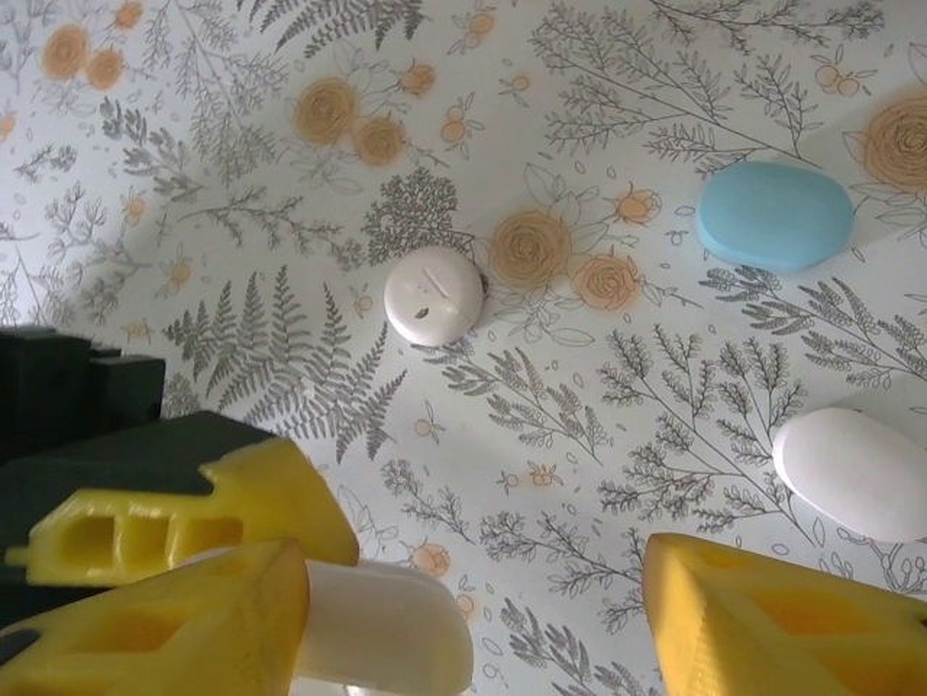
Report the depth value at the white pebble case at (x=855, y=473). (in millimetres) Roughly 212 mm
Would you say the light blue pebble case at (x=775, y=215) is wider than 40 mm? Yep
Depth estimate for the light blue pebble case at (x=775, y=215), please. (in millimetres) Roughly 229 mm
